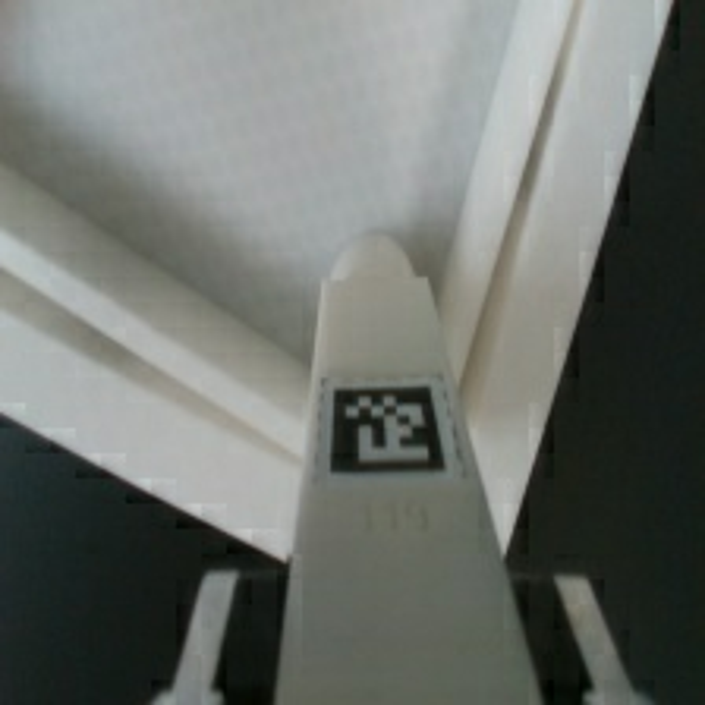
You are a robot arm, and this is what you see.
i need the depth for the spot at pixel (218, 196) The camera is 17.2 cm from the spot at pixel (218, 196).
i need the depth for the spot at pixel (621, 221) The camera is 17.2 cm from the spot at pixel (621, 221).
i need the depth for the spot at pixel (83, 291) The camera is 15.6 cm from the spot at pixel (83, 291).
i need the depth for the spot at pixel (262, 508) The camera is 16.5 cm from the spot at pixel (262, 508).
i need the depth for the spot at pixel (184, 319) The camera is 16.7 cm from the spot at pixel (184, 319).
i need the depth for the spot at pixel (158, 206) The camera is 17.3 cm from the spot at pixel (158, 206).
